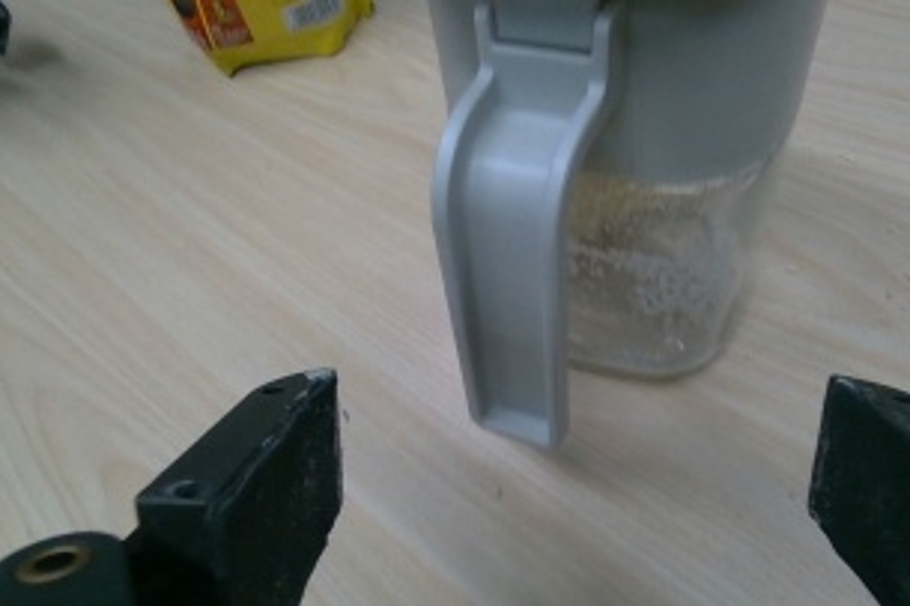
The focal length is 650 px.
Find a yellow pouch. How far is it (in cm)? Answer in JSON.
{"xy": [246, 31], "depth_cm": 28.4}
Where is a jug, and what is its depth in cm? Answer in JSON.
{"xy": [625, 97], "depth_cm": 11.2}
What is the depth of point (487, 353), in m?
0.132
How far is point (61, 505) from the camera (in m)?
0.172
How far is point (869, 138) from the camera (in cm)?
23.1
